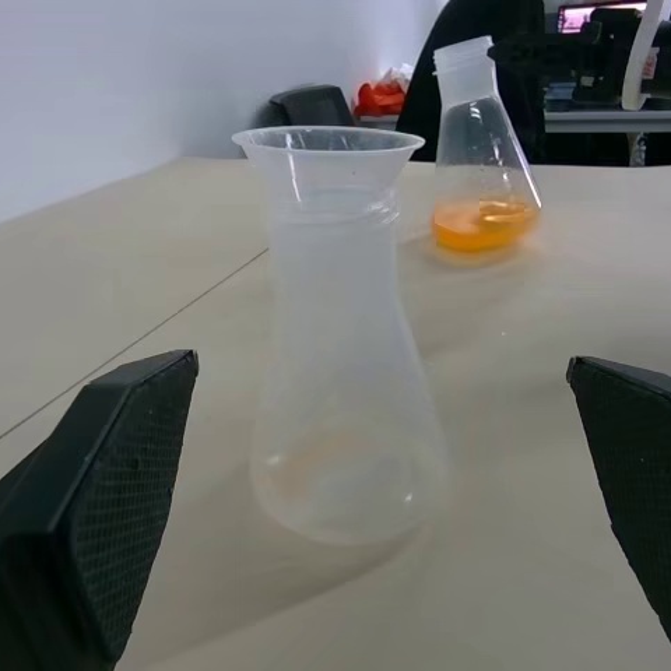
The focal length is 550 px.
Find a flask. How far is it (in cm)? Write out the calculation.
Pixel: (481, 174)
Endpoints: (486, 37), (486, 249)
Apparent span = 249 − 37 = 212 px
Real span ≈ 15.7 cm
Distance from the camera = focal length × real span ÷ apparent span = 550 × 15.7 ÷ 212 = 40.7 cm
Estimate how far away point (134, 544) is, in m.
0.07
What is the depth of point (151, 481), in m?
0.08
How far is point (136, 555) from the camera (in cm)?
7.1
